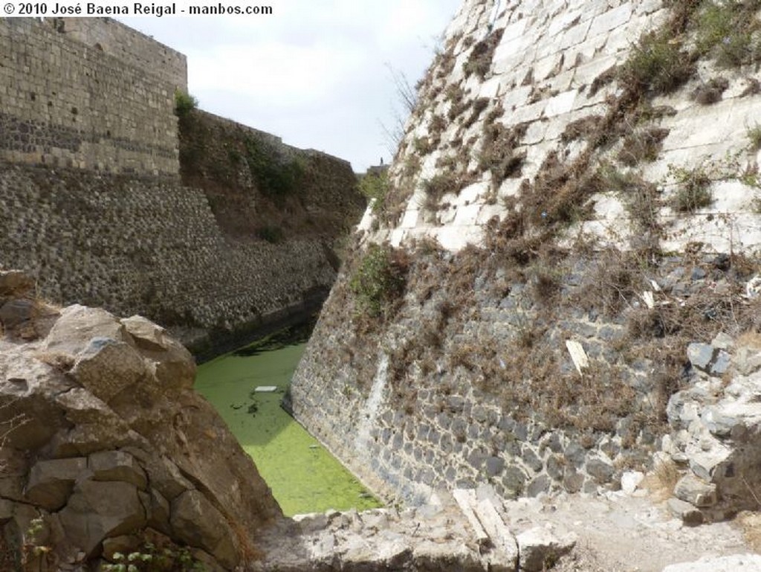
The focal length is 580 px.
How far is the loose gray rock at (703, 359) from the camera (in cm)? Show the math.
Edge pixels: (687, 348), (713, 361)
True size ≈ 22.4 cm
Size in pixels = sqrt((713 - 687)^2 + (361 - 348)^2) = 29 px
Distance = focal length * true size / size in pixels = 580 * 22.4 / 29 = 448.0 cm
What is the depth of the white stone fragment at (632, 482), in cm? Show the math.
Edge pixels: (620, 479), (644, 479)
True size ≈ 18.1 cm
Size in pixels = 644 - 620 = 24 px
Distance = focal length * true size / size in pixels = 580 * 18.1 / 24 = 437.4 cm
